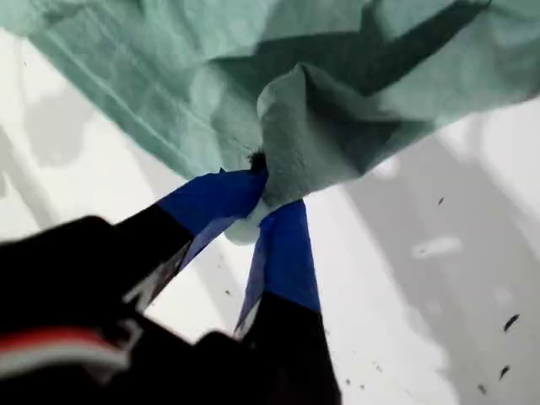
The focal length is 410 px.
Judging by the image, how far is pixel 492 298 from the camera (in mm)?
183

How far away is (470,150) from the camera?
156 mm

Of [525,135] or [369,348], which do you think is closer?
[525,135]

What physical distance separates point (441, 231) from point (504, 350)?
0.068 m

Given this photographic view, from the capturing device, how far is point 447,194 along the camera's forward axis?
0.168 metres

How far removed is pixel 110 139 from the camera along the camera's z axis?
9.63 inches

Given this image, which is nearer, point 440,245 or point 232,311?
point 440,245

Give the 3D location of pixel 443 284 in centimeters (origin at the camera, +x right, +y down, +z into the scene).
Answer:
(8.1, 3.8, 19.1)

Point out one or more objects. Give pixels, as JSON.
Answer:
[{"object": "tshirt", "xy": [169, 85]}]

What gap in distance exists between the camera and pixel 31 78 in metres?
0.248

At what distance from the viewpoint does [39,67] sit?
24.0cm

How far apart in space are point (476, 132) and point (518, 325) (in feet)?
0.304

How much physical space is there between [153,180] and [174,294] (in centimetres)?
9.4

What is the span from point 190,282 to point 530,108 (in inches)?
8.52

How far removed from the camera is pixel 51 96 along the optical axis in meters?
0.248

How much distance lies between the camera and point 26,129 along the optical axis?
0.899 feet

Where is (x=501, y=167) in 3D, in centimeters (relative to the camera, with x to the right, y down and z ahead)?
(8.6, -1.3, 15.4)
